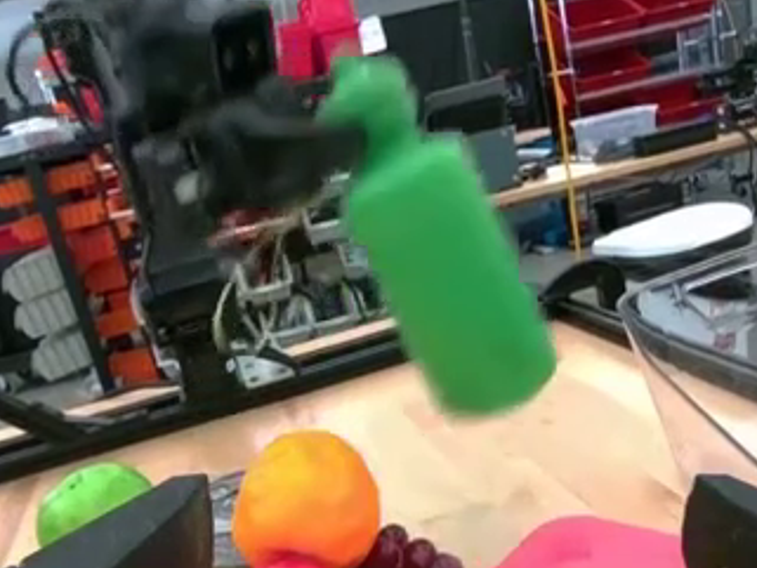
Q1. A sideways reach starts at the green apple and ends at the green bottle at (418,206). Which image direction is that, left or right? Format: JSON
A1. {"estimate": "right"}

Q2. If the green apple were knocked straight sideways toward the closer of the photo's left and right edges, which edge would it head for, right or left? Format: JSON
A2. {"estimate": "left"}

